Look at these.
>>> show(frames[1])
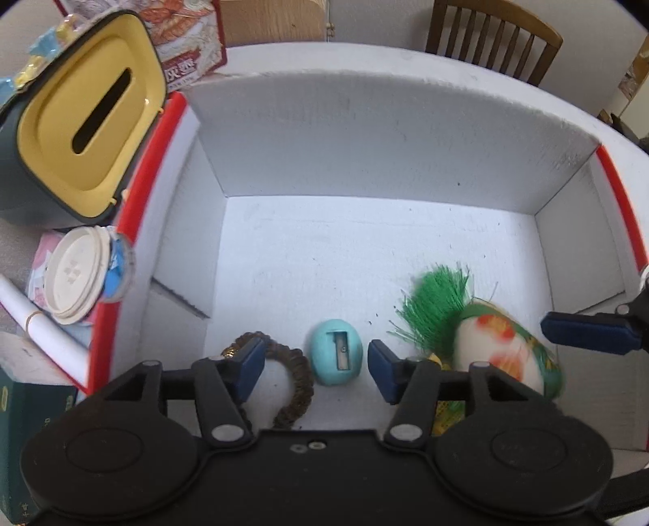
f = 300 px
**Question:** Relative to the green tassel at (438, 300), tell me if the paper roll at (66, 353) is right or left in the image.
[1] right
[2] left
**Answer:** [2]

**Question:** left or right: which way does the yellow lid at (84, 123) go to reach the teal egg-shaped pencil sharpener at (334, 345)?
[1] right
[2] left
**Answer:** [1]

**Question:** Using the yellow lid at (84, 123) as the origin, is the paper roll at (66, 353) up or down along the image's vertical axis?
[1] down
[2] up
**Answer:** [1]

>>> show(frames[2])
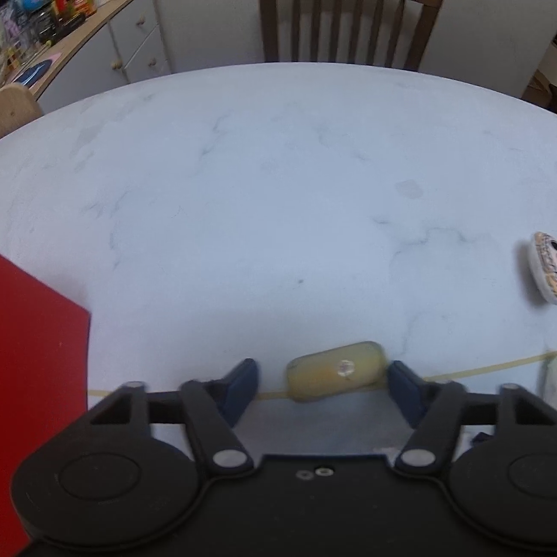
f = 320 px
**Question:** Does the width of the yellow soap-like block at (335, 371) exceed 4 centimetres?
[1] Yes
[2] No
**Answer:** [2]

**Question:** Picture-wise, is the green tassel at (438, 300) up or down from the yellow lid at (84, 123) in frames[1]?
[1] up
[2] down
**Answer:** [2]

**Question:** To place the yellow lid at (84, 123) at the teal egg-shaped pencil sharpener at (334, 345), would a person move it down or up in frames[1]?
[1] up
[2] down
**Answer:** [2]

